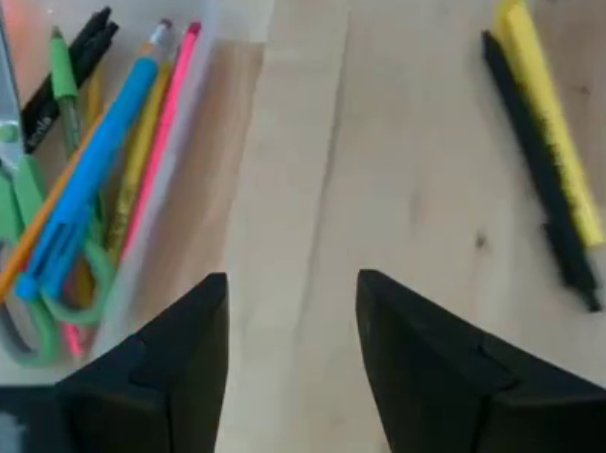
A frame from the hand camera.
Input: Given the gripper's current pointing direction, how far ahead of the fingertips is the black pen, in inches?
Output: approx. 5.1 inches
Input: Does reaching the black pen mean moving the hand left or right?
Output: right
